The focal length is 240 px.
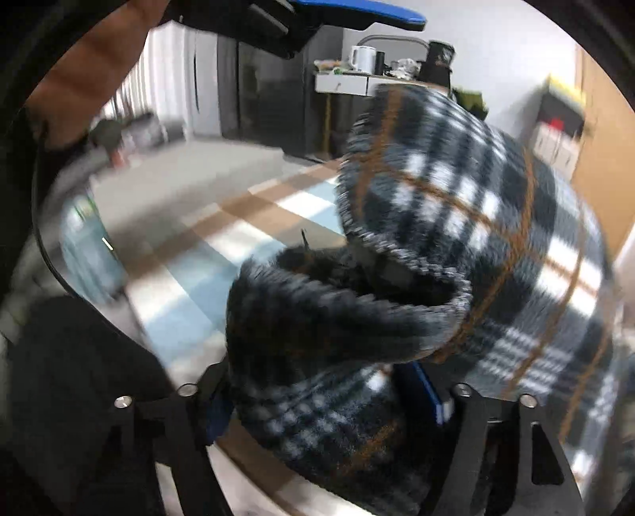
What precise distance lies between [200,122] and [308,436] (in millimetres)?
3163

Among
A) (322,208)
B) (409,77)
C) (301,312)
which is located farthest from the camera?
(409,77)

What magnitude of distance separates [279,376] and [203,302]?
153 millimetres

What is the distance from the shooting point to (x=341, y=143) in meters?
1.603

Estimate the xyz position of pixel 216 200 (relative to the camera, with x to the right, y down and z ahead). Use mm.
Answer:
(-169, -118, 346)

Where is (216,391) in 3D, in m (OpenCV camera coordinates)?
(-0.038, 0.041, 0.074)

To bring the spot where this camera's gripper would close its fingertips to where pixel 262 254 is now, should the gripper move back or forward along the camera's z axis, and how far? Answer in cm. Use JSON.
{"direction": "forward", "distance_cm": 11.5}

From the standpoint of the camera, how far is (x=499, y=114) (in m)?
1.062

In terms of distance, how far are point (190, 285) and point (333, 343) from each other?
192 mm

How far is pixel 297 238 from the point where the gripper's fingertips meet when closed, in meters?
0.162

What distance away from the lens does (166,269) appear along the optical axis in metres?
0.222

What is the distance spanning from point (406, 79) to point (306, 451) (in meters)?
1.608

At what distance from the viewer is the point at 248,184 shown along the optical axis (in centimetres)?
38.0

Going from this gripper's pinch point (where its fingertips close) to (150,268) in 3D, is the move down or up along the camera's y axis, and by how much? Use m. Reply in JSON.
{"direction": "up", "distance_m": 0.045}

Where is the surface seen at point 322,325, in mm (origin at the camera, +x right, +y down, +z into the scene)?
(-1, 13, 62)

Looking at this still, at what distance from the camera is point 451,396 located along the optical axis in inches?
2.68

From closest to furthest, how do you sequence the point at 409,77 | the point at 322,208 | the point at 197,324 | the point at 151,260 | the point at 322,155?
the point at 197,324 → the point at 151,260 → the point at 322,208 → the point at 409,77 → the point at 322,155

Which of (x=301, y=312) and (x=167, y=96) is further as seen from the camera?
(x=167, y=96)

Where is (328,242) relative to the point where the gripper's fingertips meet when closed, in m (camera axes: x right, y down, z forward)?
(0.003, -0.073, 0.135)

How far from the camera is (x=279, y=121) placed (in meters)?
1.622

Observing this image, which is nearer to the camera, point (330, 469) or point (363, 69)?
point (330, 469)

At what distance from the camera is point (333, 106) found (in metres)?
1.645

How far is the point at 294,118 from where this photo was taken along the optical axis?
1.544m

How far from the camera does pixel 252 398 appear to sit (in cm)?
7.4

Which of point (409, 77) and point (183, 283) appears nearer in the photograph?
point (183, 283)

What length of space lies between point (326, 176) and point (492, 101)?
1.618m

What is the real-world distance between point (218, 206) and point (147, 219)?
0.109m
